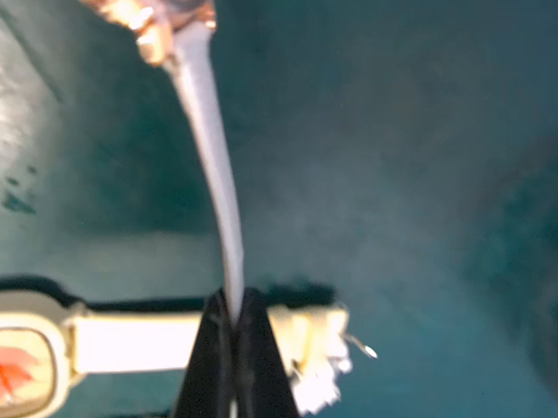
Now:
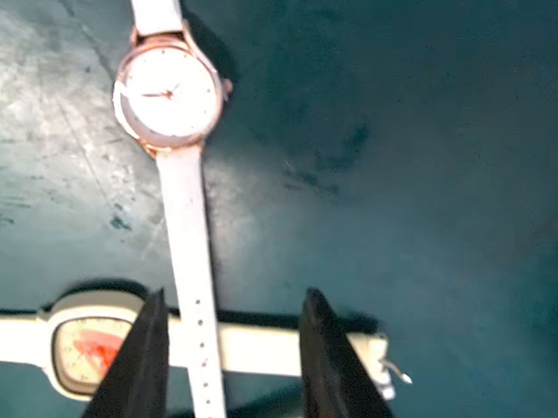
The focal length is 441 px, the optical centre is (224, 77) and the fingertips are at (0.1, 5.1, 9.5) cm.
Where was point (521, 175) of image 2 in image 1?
[492, 117]
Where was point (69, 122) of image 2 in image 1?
out of view
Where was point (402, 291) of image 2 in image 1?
[363, 255]
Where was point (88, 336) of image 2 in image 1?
out of view
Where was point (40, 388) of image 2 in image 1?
out of view
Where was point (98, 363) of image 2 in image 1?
out of view
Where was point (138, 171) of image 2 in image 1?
[38, 134]
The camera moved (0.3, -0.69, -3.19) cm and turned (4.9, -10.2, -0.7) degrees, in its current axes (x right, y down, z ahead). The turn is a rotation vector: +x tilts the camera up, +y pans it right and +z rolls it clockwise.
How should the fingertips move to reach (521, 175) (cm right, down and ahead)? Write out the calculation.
In image 1: (492, 117)
Lens distortion: small
Without the rotation = (492, 117) rotated by (-4.9, 10.2, 0.7) degrees = (618, 168)
Shift in x = 618 - 521 = 97 px
Pixels from centre = 618 - 224 = 394 px
Depth = (focal length * move right - pixels from centre * move ahead) / shift = (441 * 0.3 - 394 * (-3.19)) / 97 = (132.3 - (-1256.86)) / 97 = 1389.16 / 97 = 14.3 cm
Right of the camera ~ 9.6 cm
Down from the camera ~ 3.0 cm
Offset = (right, down, depth) - fingertips = (9.6, 3.0, 14.3) - (0.1, 5.1, 9.5) = (9.5, -2.1, 4.8) cm
Would closing now pinch that exact spot? no
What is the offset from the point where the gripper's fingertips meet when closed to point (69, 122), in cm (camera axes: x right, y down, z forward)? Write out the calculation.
In image 1: out of view, so can't triangulate
Estimated depth ~ 13.1 cm
Right of the camera = (x - centre x) * depth / focal length = (69 - 224) * 13.1 / 441 = -4.6 cm
Down from the camera = (y - centre y) * depth / focal length = (122 - 77) * 13.1 / 441 = 1.3 cm
Offset = (right, down, depth) - fingertips = (-4.6, 1.3, 13.1) - (0.1, 5.1, 9.5) = (-4.7, -3.8, 3.6) cm
Would closing now pinch that exact spot? no
